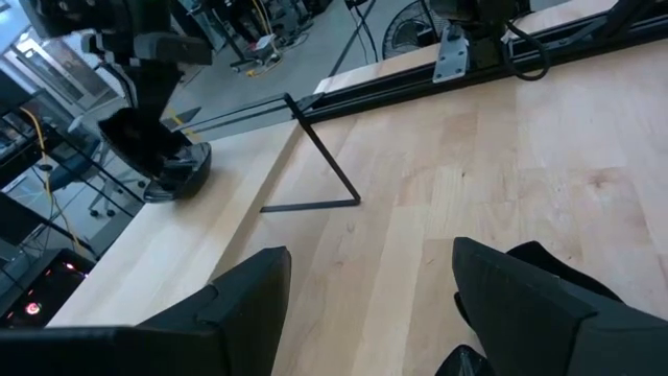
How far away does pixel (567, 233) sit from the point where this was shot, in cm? That's 30.1 centimetres.
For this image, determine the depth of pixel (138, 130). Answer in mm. Approximately 343 millimetres.
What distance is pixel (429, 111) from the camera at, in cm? Pixel (429, 111) sits about 52.5 centimetres away.
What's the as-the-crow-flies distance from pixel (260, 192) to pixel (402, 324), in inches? It's about 7.1 inches.
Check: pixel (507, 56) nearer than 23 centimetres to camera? no
